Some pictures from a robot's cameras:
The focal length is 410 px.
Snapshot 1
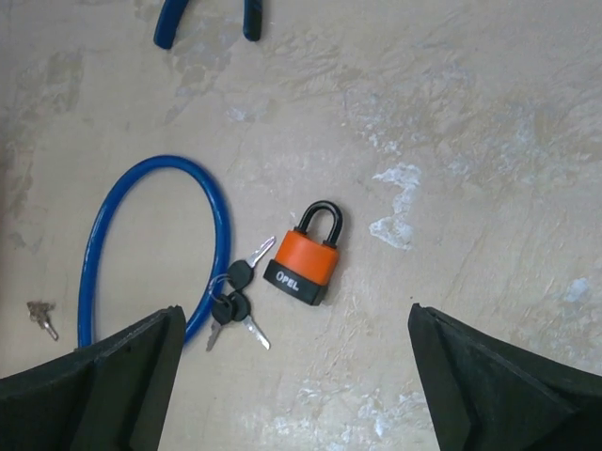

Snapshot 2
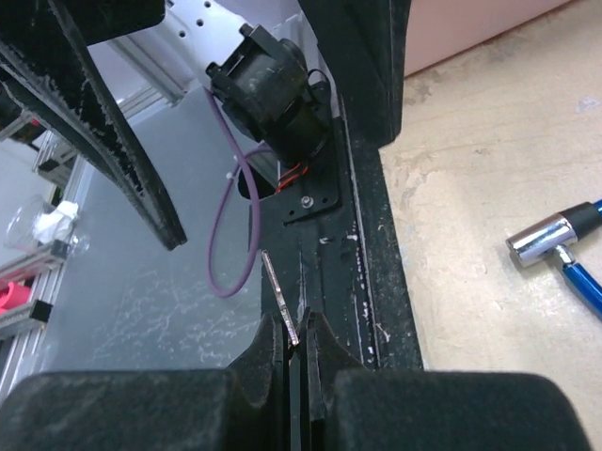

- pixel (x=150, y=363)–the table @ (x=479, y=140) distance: 41.6 centimeters
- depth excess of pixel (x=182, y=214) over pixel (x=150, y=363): 10.4 centimeters
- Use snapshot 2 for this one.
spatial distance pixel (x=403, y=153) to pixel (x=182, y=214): 30.6 centimeters
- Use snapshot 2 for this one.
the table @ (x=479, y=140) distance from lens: 37.6 centimeters
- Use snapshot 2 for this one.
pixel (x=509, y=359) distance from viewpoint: 28.1 centimeters
